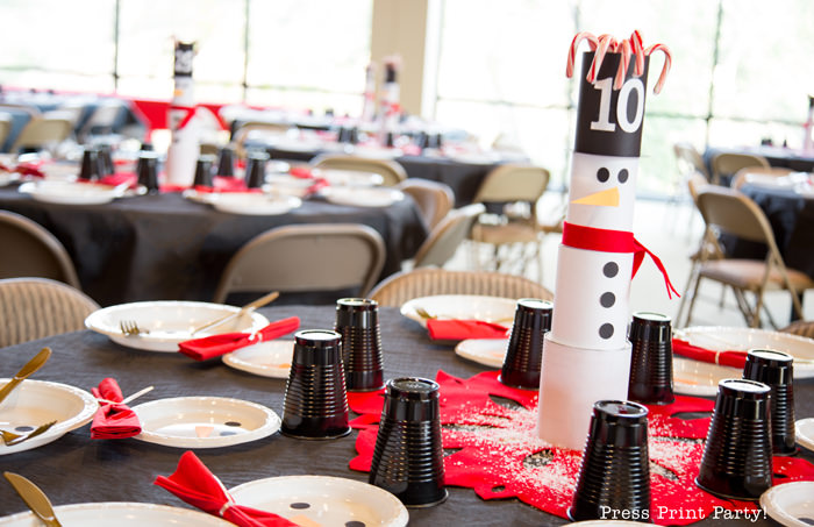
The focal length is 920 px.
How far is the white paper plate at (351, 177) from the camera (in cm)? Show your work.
Endpoints: (314, 176), (383, 180)
True span ≈ 28.1 cm
Span in pixels = sqrt((383 - 314)^2 + (180 - 176)^2) = 69 px
Depth = focal length * true span / span in pixels = 920 * 28.1 / 69 = 374.7 cm
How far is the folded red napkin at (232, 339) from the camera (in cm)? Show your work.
Endpoints: (178, 351), (300, 324)
True span ≈ 18.8 cm
Span in pixels = sqrt((300 - 178)^2 + (351 - 324)^2) = 125 px
Depth = focal length * true span / span in pixels = 920 * 18.8 / 125 = 138.4 cm
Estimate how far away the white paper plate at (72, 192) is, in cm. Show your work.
Endpoints: (18, 190), (121, 196)
True span ≈ 30.8 cm
Span in pixels = sqrt((121 - 18)^2 + (196 - 190)^2) = 103 px
Depth = focal length * true span / span in pixels = 920 * 30.8 / 103 = 275.1 cm
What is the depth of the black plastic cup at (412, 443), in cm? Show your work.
Endpoints: (399, 377), (409, 507)
True span ≈ 12.8 cm
Span in pixels = sqrt((409 - 399)^2 + (507 - 377)^2) = 130 px
Depth = focal length * true span / span in pixels = 920 * 12.8 / 130 = 90.6 cm
